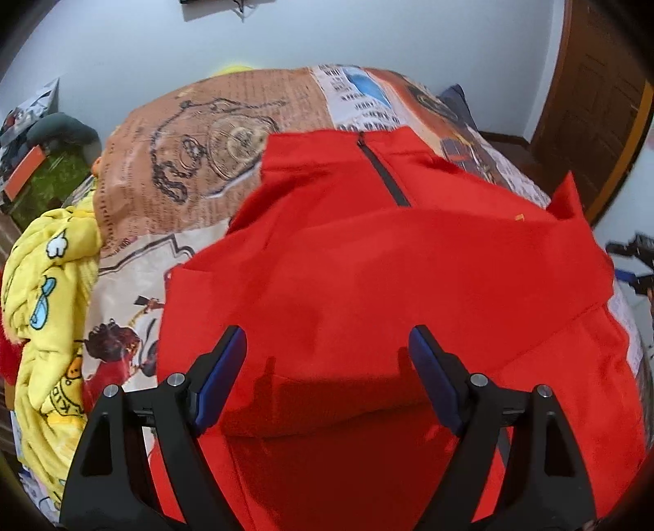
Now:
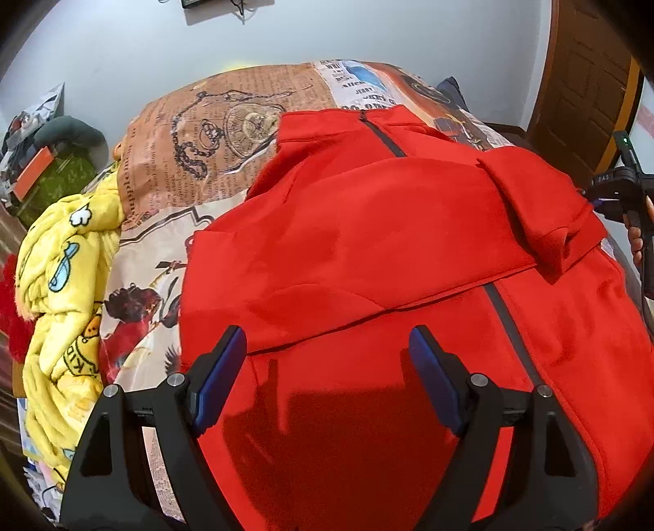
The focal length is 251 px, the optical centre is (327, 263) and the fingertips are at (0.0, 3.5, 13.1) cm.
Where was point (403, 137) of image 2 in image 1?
[405, 171]
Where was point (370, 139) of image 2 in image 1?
[367, 173]
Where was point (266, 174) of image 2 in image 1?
[249, 206]
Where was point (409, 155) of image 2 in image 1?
[410, 200]
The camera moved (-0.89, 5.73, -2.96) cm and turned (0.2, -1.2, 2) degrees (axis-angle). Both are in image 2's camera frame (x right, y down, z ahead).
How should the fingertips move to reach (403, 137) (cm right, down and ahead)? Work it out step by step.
Match in image 1: (405, 171)
Lens distortion: too large to triangulate
Estimated depth ≈ 26.2 cm
Right of the camera ≈ 9.1 cm
Down from the camera ≈ -15.0 cm
From the fingertips = (right, down, depth) - fingertips = (9.1, -15.0, 26.2) - (0.0, 3.5, 13.1) = (9.1, -18.5, 13.1) cm
Would closing now pinch that exact spot? no
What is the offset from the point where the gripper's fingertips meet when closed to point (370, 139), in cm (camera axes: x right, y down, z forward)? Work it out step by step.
Match in image 1: (367, 173)
Lens distortion: too large to triangulate
Estimated depth ≈ 27.0 cm
Right of the camera ≈ 5.2 cm
Down from the camera ≈ -14.7 cm
From the fingertips = (right, down, depth) - fingertips = (5.2, -14.7, 27.0) - (0.0, 3.5, 13.1) = (5.2, -18.2, 13.9) cm
Would closing now pinch that exact spot? no
